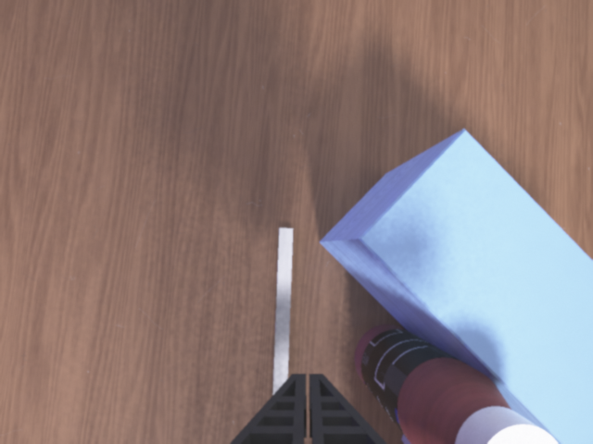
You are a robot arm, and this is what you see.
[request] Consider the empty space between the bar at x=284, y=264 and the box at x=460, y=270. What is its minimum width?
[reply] 0.7 inches
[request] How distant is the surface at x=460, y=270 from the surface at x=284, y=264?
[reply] 4.2 inches
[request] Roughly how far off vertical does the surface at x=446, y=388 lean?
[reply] 19°
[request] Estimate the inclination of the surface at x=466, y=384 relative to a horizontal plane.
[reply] 71°
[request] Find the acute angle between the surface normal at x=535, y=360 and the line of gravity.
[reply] 0°
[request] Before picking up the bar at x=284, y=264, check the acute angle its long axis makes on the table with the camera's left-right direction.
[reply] 88°
